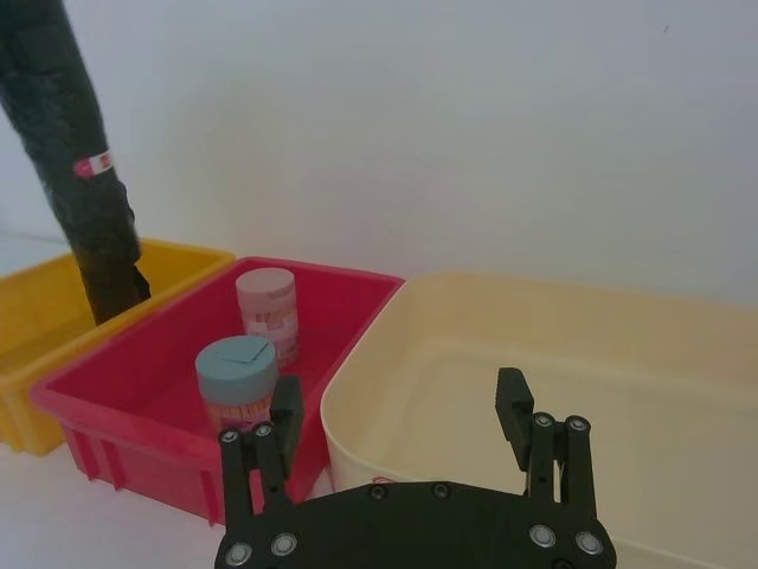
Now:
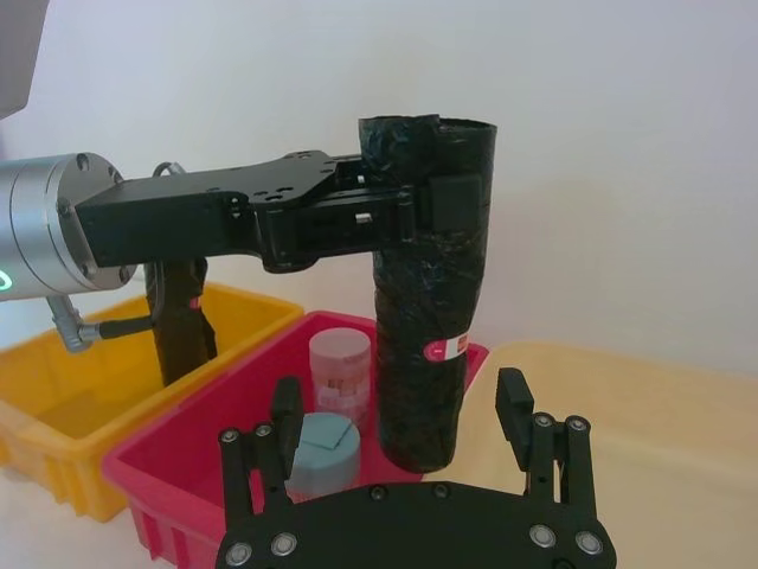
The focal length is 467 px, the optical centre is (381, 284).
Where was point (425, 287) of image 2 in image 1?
moved
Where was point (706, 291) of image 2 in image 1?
[599, 219]
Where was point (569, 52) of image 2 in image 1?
out of view
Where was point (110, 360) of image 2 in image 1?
[43, 315]
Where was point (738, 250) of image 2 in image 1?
[623, 180]
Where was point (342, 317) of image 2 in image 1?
[273, 260]
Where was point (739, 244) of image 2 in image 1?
[623, 174]
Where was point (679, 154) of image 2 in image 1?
[569, 92]
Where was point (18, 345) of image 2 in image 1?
out of view
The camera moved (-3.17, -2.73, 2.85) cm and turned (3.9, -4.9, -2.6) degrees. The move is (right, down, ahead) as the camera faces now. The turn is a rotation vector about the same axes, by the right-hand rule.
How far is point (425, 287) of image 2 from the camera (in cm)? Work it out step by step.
Match in image 1: it moved, so can't triangulate
Estimated depth ≈ 17.6 cm
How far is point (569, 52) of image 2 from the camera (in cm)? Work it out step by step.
Match in image 1: out of view, so can't triangulate
Estimated depth ≈ 36.3 cm
